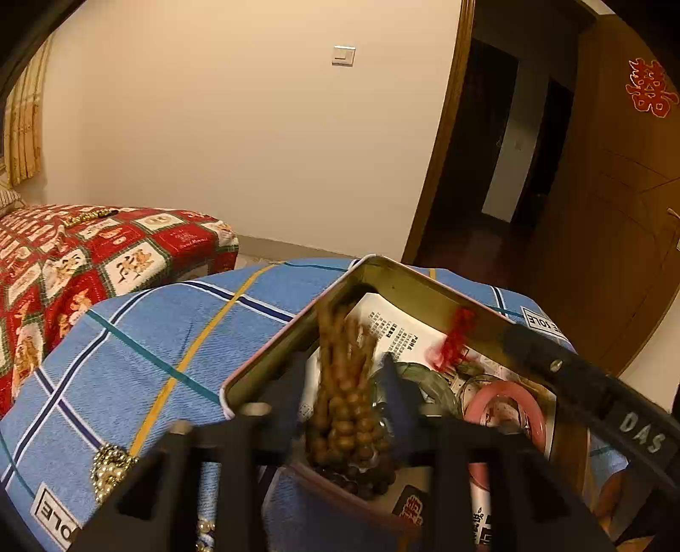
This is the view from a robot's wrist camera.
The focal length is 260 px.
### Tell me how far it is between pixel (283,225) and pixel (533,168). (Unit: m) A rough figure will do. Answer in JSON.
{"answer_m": 2.73}

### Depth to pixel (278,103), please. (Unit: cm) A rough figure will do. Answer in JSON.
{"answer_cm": 88}

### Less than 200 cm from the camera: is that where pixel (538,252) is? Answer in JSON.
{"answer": true}

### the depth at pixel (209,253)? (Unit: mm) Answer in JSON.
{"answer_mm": 355}

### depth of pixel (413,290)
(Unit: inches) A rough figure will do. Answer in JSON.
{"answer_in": 8}

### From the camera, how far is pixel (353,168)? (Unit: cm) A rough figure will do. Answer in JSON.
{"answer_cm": 105}

